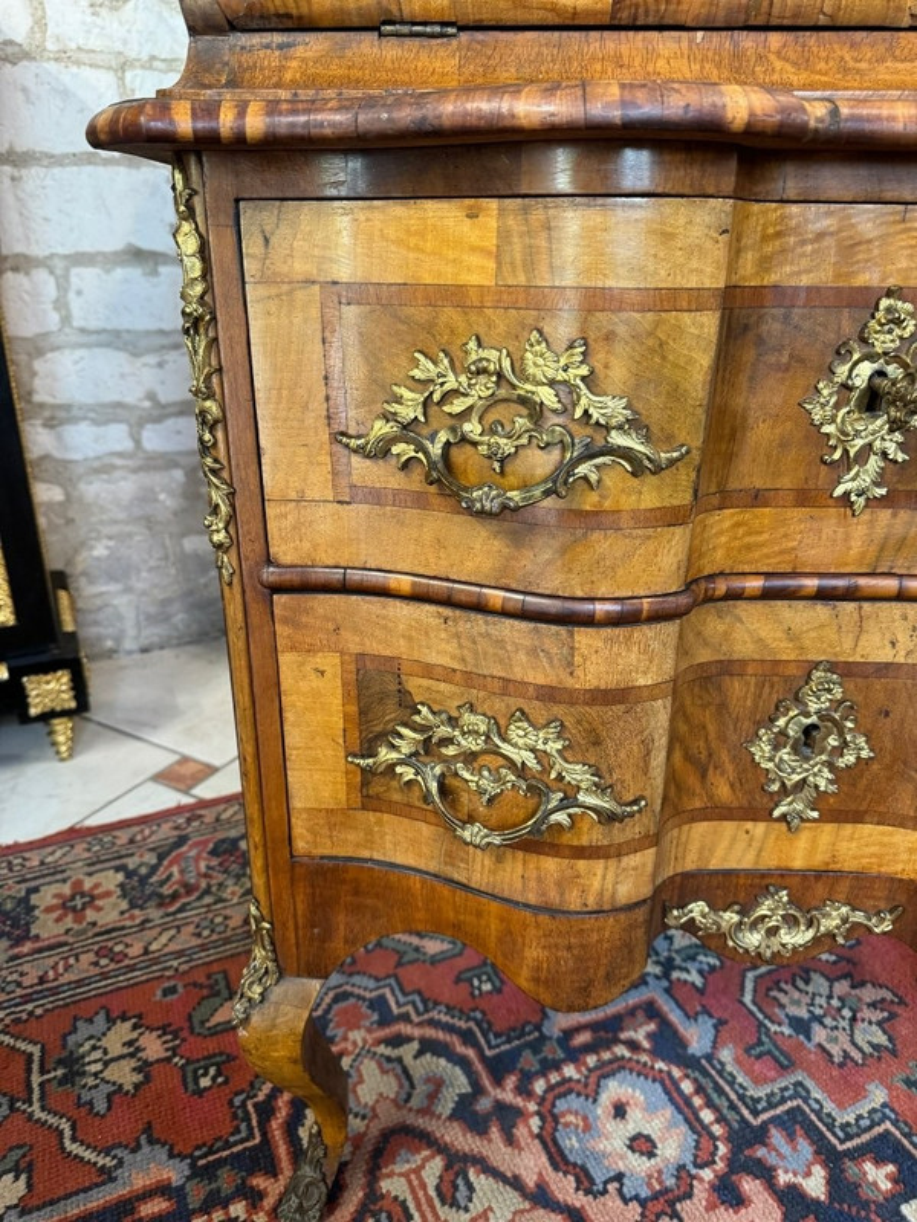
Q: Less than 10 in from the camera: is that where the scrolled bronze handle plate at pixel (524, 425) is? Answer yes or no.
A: no
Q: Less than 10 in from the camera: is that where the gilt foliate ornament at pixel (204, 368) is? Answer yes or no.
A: no
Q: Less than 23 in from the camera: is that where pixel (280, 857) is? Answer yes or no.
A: no
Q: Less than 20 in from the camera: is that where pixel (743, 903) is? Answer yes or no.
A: no
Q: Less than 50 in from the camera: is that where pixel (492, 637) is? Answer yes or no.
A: yes
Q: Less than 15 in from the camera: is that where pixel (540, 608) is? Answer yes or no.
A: no
